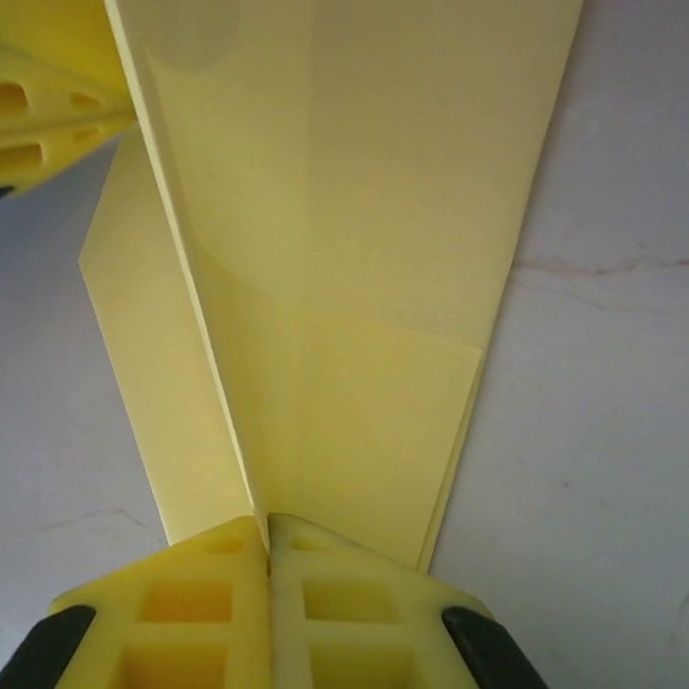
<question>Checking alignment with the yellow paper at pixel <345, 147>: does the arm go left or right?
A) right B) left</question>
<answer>A)</answer>
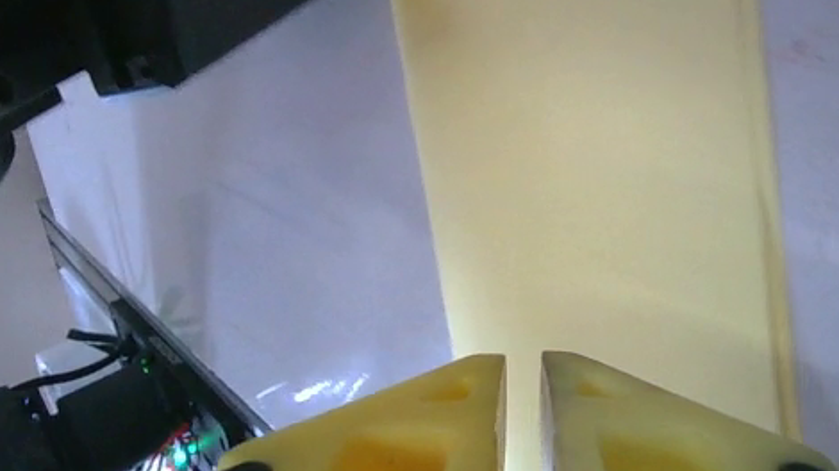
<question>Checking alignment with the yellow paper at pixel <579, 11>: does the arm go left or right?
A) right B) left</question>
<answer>A)</answer>
